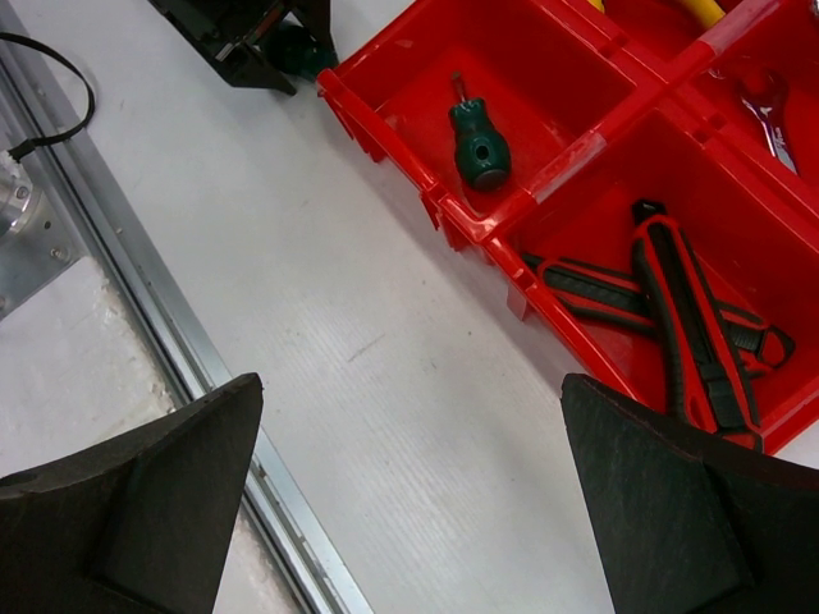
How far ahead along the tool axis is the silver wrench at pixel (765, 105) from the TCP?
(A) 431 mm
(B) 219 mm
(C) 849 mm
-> (B)
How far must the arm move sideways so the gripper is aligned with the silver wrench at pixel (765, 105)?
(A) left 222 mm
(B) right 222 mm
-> (B)
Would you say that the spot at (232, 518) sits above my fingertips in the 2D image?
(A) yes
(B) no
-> (B)
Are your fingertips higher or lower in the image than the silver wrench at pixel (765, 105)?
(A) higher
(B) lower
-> (B)
